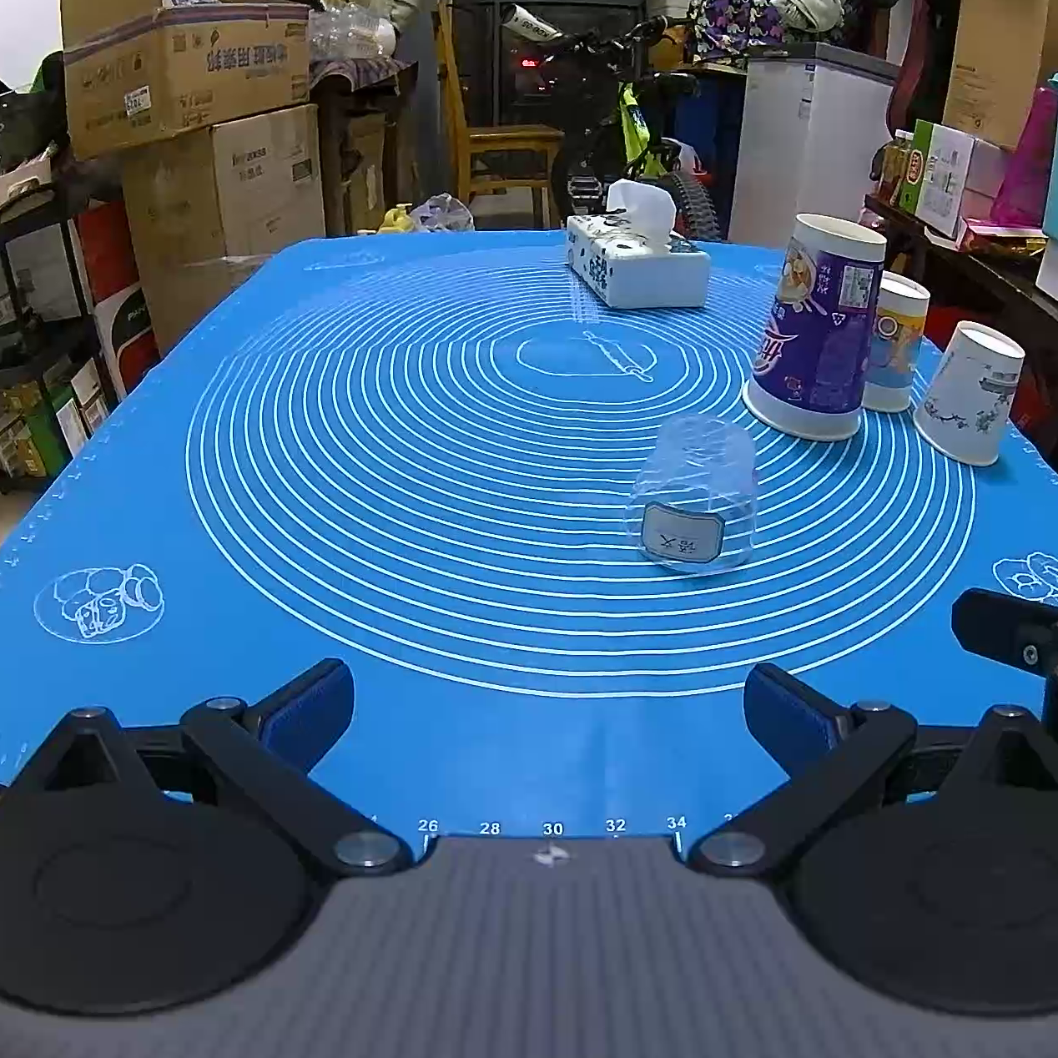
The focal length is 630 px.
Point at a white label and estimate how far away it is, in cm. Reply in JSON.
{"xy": [674, 532], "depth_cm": 25.5}
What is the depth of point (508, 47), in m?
2.39
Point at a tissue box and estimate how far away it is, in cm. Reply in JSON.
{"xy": [632, 272], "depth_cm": 46.4}
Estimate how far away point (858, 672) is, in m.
0.22
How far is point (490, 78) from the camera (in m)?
2.49
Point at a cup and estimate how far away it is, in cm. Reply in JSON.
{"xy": [961, 415], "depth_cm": 32.7}
